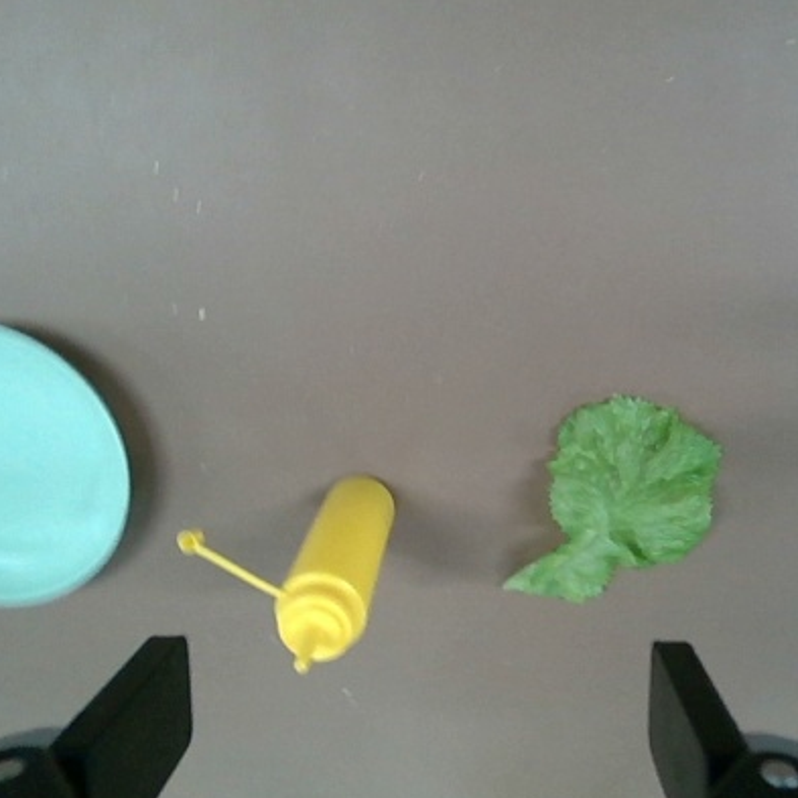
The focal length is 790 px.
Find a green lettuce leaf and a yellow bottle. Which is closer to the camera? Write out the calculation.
Green lettuce leaf: at (634, 470), depth ~ 52.1 cm
Yellow bottle: at (323, 597), depth ~ 39.6 cm
Compare the depths: 39.6 < 52.1
Closer to the camera: yellow bottle
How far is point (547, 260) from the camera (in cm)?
49.6
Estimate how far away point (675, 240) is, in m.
0.491
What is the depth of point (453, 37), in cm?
46.5
